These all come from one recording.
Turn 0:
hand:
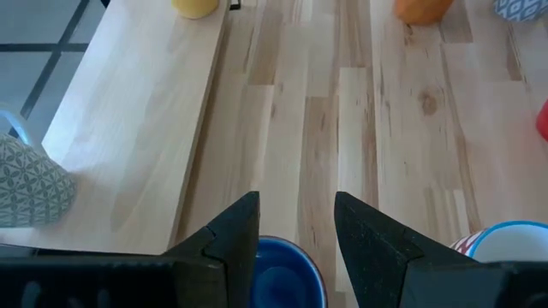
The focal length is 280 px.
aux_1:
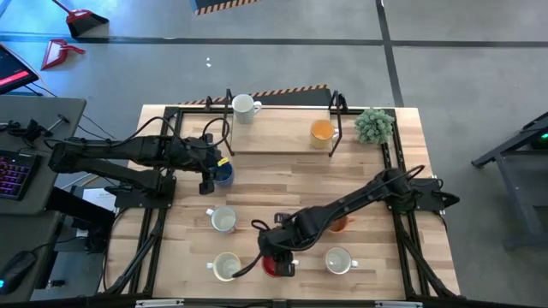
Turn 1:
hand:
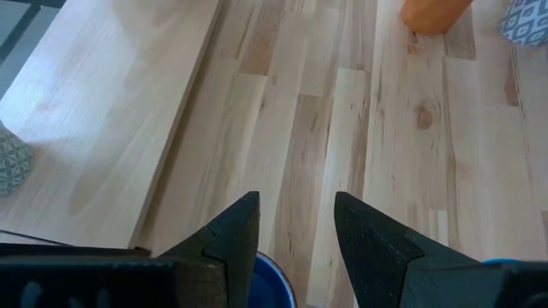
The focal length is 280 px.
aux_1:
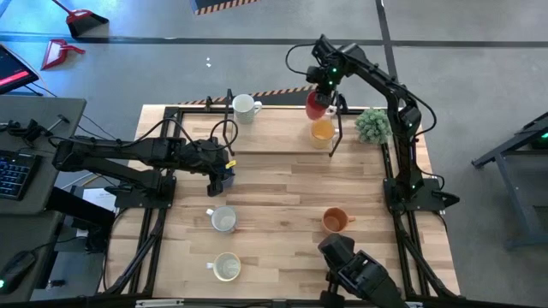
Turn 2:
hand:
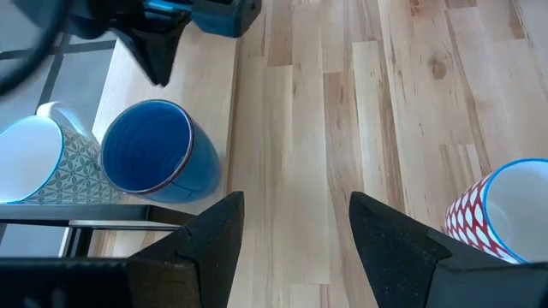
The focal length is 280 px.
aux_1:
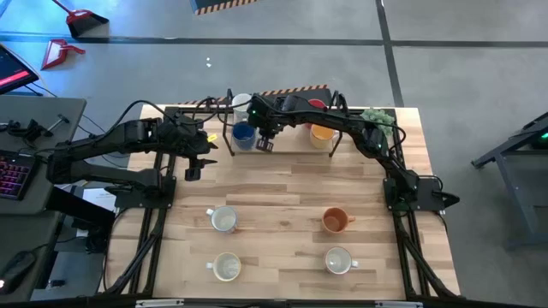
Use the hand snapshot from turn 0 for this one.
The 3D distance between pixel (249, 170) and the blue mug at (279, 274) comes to 123 millimeters.
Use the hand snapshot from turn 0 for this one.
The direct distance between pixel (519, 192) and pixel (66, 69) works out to 2050 millimeters.
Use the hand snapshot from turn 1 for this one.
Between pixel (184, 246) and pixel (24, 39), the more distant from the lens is pixel (24, 39).
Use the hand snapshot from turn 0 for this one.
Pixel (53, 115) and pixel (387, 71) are 1747 millimeters apart.
